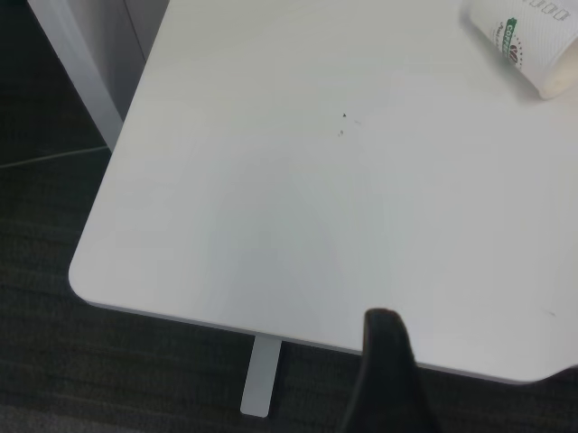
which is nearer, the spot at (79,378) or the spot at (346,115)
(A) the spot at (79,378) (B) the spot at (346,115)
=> B
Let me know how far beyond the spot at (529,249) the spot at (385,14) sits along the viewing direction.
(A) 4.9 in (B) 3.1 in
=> A
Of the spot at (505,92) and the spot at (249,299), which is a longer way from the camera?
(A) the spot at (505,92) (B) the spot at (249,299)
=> A
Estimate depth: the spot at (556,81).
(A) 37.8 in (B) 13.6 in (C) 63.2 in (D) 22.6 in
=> D
